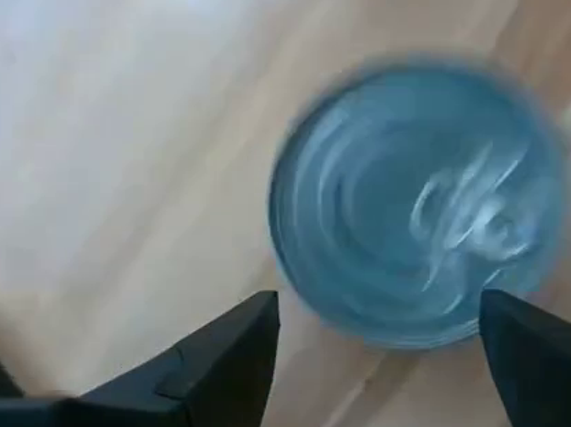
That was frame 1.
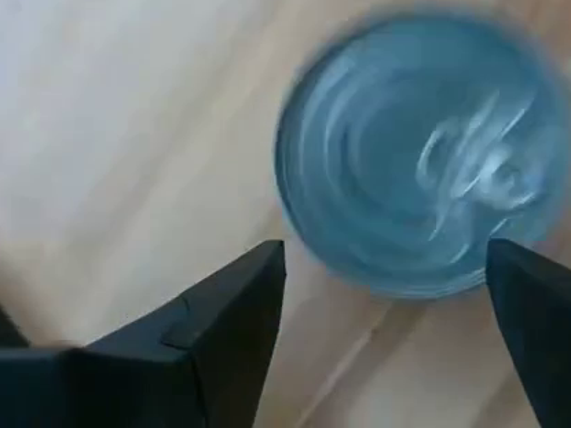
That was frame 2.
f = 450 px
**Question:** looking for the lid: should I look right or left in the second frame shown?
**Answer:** right

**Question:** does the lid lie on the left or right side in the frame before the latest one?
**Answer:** right

